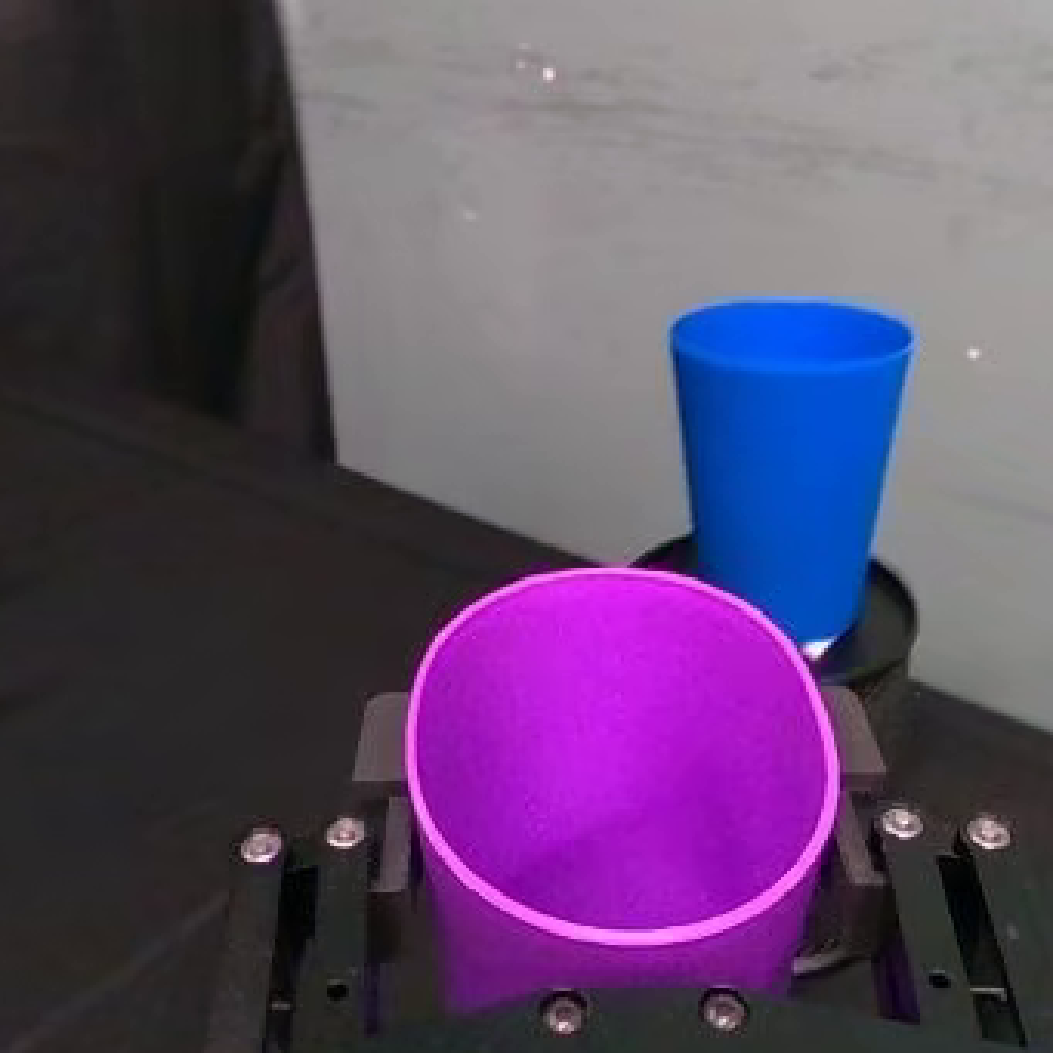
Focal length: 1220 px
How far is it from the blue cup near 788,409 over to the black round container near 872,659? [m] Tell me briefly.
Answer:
The distance is about 0.074 m.
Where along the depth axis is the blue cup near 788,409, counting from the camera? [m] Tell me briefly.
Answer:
I'd estimate 0.295 m.
